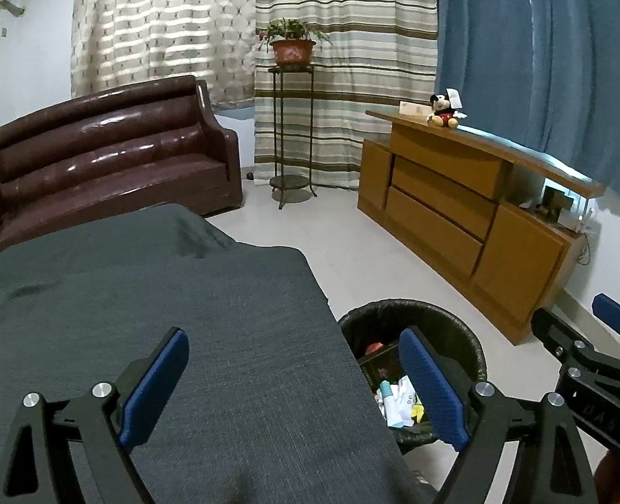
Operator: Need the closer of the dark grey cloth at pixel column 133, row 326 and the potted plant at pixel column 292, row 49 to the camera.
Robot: The dark grey cloth.
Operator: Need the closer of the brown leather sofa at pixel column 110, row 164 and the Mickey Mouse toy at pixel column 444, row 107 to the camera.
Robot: The Mickey Mouse toy.
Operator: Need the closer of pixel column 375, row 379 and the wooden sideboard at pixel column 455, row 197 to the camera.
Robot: Pixel column 375, row 379.
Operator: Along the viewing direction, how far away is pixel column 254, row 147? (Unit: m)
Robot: Its depth is about 2.25m.
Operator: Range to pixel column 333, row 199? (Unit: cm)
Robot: About 204cm from the camera.
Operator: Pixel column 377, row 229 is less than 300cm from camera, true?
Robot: Yep.
